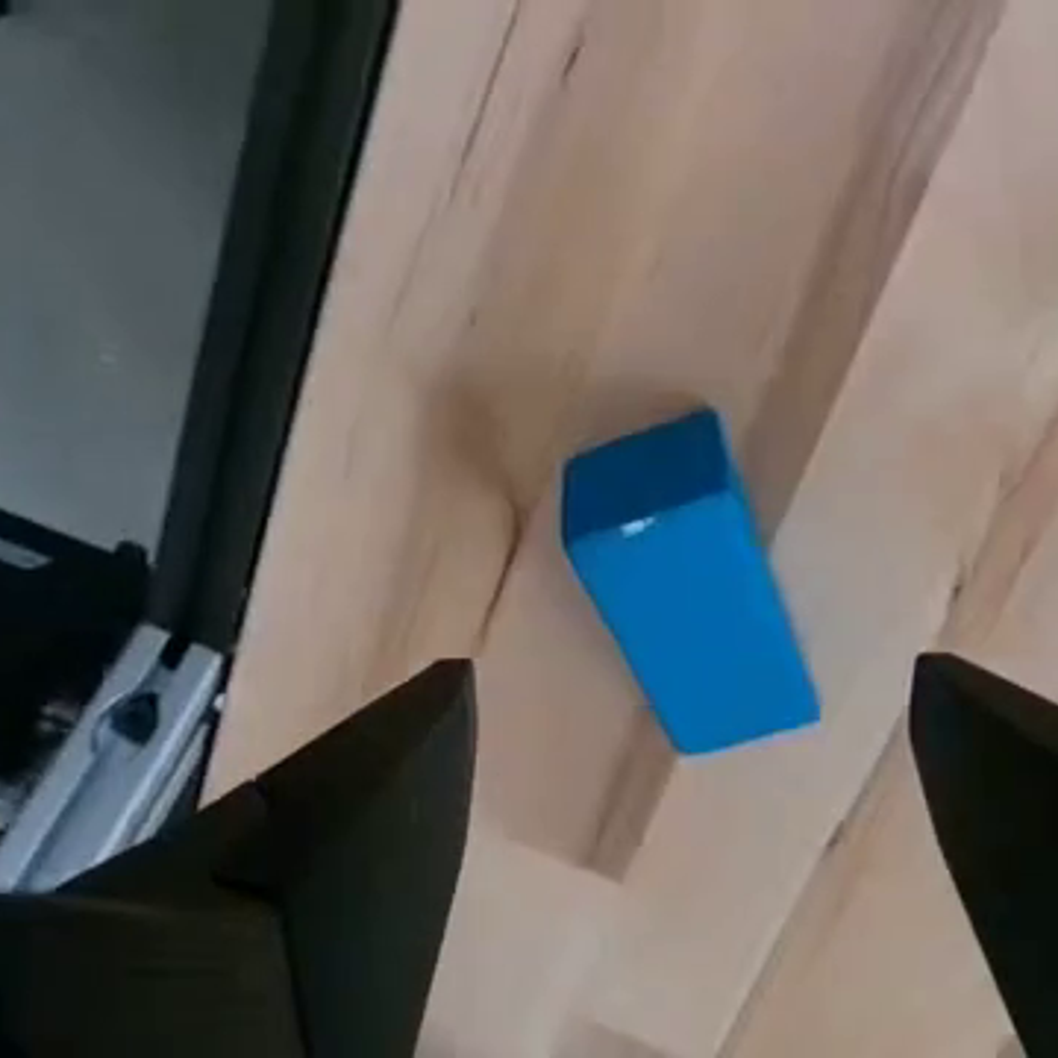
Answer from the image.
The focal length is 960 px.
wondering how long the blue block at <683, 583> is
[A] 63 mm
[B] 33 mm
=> [A]
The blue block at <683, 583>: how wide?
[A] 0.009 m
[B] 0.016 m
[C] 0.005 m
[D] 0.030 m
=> [D]
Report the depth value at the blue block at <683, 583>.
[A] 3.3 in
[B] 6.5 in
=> [B]
